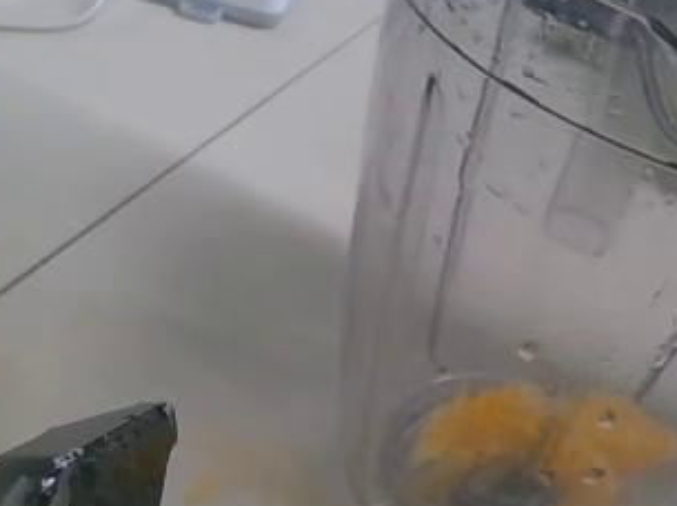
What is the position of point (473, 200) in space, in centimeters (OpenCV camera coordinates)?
(2.3, -0.9, 14.9)

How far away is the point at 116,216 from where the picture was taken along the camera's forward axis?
0.35 meters

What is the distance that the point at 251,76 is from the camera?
456 millimetres

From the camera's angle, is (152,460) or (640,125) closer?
(152,460)

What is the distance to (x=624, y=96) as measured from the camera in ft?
0.40

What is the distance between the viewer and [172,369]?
29.0cm

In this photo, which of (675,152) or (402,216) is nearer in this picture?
(675,152)

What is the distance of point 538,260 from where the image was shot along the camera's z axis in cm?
14.7

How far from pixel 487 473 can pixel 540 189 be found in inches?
3.89

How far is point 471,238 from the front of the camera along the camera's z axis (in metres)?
0.15

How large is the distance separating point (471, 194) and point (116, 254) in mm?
211

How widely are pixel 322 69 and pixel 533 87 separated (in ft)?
1.17

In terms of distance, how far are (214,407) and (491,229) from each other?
15.5cm

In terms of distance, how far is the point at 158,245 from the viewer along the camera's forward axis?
340 mm

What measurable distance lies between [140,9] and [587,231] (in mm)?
400

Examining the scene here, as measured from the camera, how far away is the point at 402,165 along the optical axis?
16.1cm

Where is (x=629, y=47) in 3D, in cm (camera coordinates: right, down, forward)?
(3.8, -2.7, 11.7)

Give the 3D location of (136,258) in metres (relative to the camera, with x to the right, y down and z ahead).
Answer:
(-0.074, 0.003, 0.331)

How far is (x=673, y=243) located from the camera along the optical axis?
0.13m

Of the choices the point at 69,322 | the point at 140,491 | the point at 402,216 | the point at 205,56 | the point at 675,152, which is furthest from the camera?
the point at 205,56

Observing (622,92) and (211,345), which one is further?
(211,345)

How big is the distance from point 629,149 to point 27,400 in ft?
0.69

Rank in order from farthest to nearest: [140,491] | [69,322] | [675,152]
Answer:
1. [69,322]
2. [675,152]
3. [140,491]
